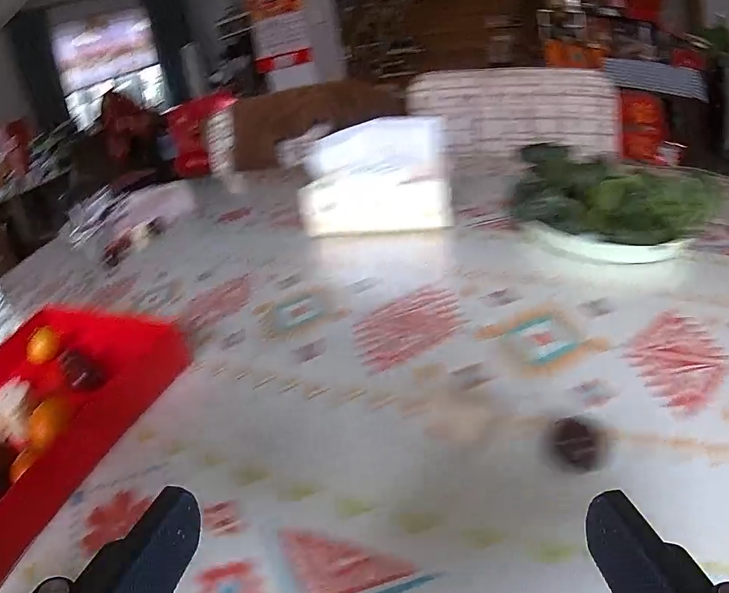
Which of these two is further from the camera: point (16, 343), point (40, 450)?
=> point (16, 343)
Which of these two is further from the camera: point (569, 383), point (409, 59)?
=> point (409, 59)
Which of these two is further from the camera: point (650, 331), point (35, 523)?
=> point (650, 331)
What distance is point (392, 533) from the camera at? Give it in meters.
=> 0.185
